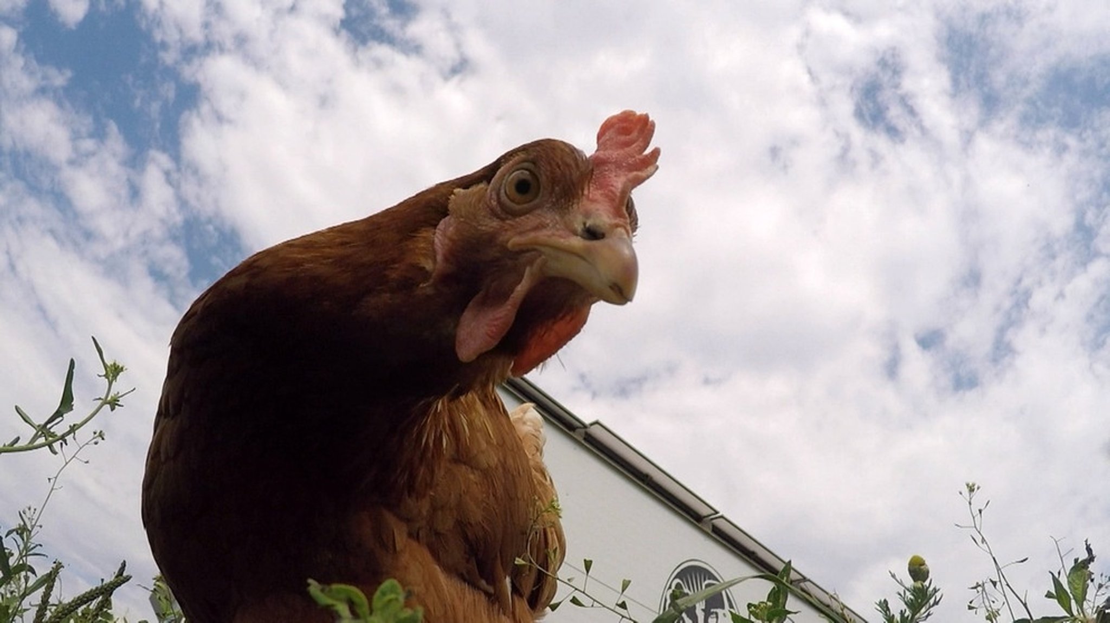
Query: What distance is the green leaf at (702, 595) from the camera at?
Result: 30.7 cm
